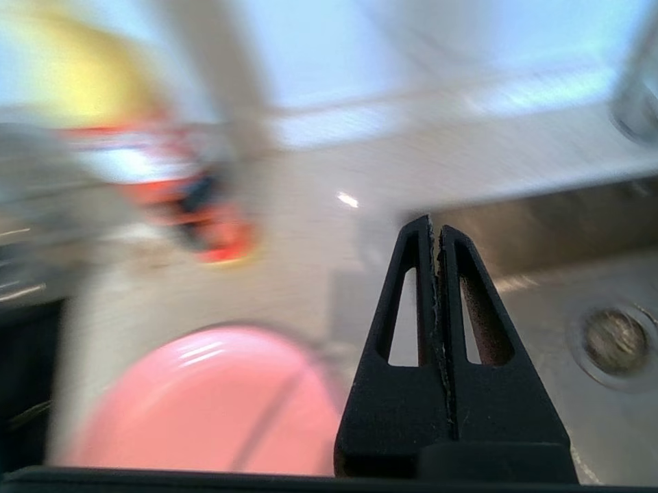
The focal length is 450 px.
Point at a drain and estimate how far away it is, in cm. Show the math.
Position in the image: (613, 337)
Edges: (582, 342), (648, 342)
Span in the image = 648 - 582 = 66 px
Actual span ≈ 8.2 cm
Distance from the camera = focal length · actual span / span in the image = 450 · 8.2 / 66 = 55.9 cm
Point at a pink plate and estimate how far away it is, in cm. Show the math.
Position in the image: (220, 405)
Edges: (107, 394), (335, 403)
Span in the image = √((335 - 107)² + (403 - 394)²) = 228 px
Actual span ≈ 16.4 cm
Distance from the camera = focal length · actual span / span in the image = 450 · 16.4 / 228 = 32.4 cm
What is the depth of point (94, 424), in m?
0.31
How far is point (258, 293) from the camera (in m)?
0.38
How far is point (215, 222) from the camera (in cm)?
31.9
